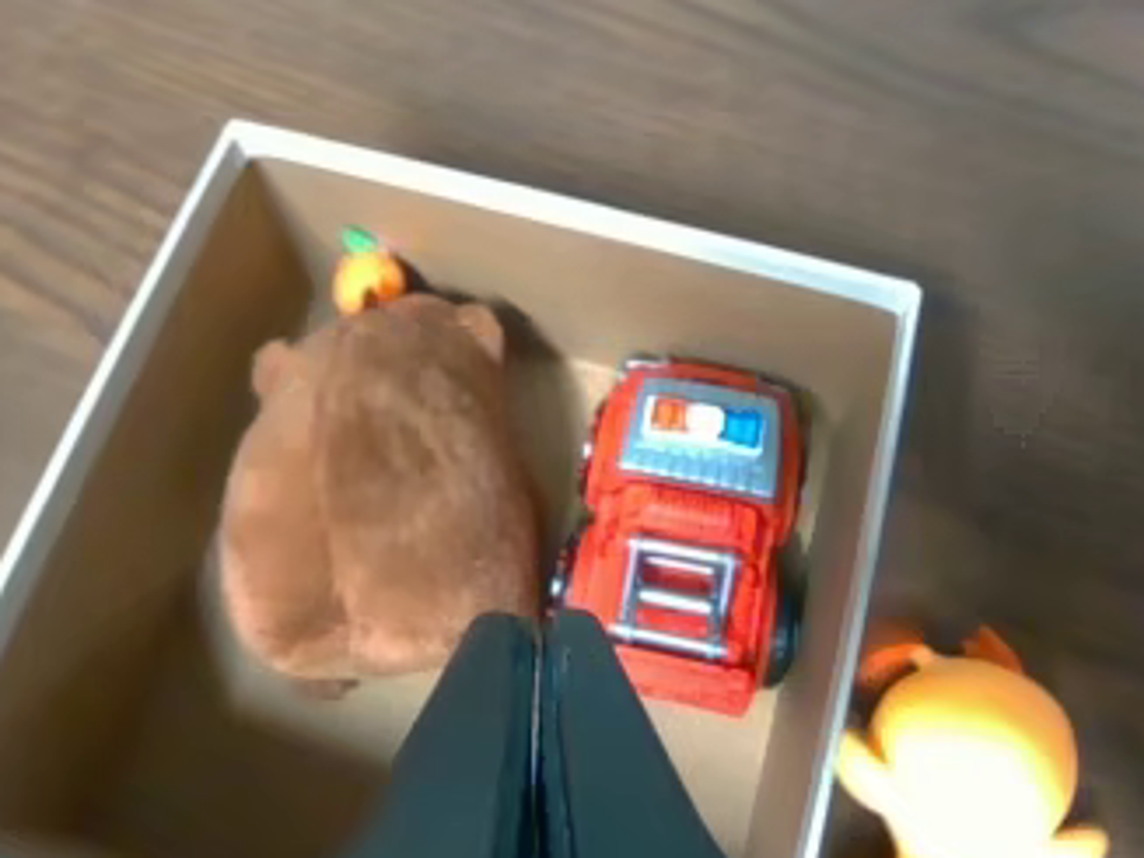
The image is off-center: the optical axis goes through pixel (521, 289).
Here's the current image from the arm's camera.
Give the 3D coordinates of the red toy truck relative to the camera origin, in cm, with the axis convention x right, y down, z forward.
(3.6, 7.0, 28.4)
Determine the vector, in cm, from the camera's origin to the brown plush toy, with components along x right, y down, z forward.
(-3.4, 5.4, 26.9)
